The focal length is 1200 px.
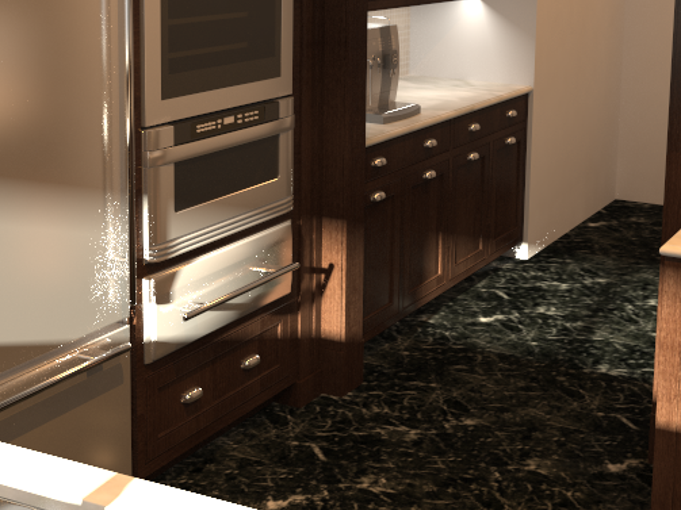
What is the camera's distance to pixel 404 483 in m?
3.84

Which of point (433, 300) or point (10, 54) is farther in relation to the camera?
point (433, 300)

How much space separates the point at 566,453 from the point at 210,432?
1.16 metres

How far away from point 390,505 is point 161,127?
1.31m

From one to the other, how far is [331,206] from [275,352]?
0.54 m

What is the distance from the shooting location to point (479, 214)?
18.4 ft

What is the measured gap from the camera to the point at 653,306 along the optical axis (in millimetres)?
5446

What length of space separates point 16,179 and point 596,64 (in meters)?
4.46

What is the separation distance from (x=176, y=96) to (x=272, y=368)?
1.14 metres

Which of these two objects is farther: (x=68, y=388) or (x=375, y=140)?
(x=375, y=140)

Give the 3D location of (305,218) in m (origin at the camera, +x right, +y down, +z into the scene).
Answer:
(-0.12, -0.13, 4.25)

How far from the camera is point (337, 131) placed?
4236 millimetres

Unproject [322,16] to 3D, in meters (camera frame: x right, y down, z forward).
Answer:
(-0.07, -0.83, 4.14)

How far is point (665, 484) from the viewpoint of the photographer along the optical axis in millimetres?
3273

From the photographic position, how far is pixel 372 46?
4854 millimetres

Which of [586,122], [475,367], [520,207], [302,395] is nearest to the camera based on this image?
[302,395]

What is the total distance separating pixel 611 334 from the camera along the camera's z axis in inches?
201

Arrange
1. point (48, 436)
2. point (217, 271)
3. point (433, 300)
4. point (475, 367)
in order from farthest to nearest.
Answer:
point (433, 300)
point (475, 367)
point (217, 271)
point (48, 436)

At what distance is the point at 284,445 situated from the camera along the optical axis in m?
4.11

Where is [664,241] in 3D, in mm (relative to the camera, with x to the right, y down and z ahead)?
(1024, -37, 3735)

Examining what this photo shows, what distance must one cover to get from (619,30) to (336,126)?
345 centimetres

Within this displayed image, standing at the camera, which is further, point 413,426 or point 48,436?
point 413,426

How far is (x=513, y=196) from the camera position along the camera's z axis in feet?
19.6
